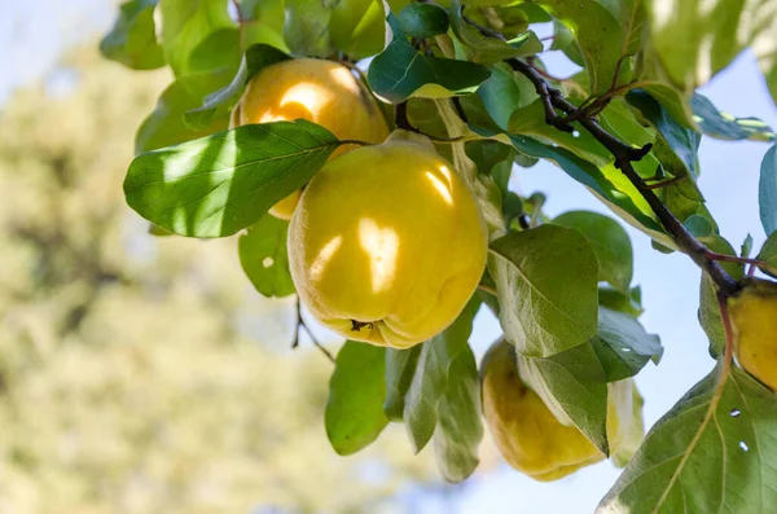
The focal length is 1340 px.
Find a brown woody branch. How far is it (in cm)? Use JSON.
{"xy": [622, 162], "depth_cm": 56.9}
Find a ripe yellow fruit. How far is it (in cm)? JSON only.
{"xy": [387, 245], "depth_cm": 54.4}
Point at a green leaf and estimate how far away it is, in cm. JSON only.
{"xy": [225, 176], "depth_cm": 56.5}
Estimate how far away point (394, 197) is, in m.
0.550
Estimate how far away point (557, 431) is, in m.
0.682
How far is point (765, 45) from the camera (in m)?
0.428
